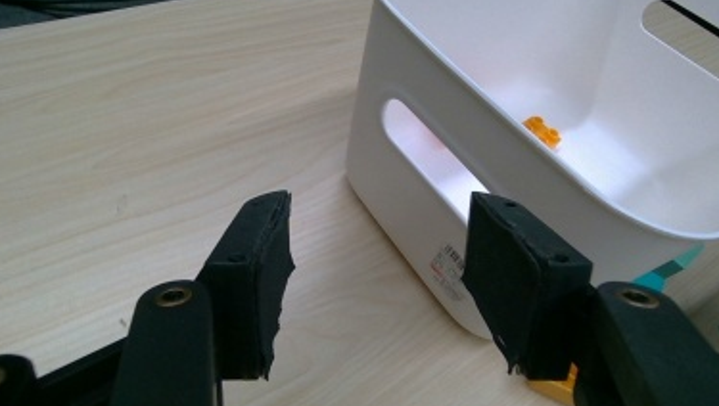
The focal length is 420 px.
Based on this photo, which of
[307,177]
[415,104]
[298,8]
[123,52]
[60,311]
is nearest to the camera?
[415,104]

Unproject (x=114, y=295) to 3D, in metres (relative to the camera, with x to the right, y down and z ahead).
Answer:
(-0.142, 0.054, 0.235)

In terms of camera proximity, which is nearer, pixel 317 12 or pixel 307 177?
pixel 307 177

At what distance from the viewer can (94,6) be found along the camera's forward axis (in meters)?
1.34

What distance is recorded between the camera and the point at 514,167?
0.520 ft

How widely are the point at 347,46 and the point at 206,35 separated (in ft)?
0.43

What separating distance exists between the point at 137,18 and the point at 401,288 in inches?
13.40

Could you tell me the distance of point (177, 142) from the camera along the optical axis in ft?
1.00

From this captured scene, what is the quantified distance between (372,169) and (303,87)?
0.471 ft

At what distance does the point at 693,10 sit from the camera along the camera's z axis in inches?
11.83

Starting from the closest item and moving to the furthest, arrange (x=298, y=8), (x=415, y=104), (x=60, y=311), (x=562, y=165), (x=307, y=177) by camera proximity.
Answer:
(x=562, y=165) → (x=415, y=104) → (x=60, y=311) → (x=307, y=177) → (x=298, y=8)

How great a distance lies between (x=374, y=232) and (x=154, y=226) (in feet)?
0.48

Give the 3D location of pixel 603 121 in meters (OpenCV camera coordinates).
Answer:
(0.216, -0.072, 0.376)

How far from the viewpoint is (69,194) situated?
0.871 ft

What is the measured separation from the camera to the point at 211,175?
292 millimetres

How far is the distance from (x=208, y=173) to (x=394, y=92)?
157 mm

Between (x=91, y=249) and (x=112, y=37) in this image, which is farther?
(x=112, y=37)

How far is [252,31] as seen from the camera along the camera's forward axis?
1.280 ft

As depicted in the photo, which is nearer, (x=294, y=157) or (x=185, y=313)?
(x=185, y=313)

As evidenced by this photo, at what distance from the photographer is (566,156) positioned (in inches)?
14.24

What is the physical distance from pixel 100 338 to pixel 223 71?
23.0 cm

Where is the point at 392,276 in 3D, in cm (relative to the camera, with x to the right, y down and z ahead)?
(2.1, 4.8, 27.2)

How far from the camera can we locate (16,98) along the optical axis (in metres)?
0.30
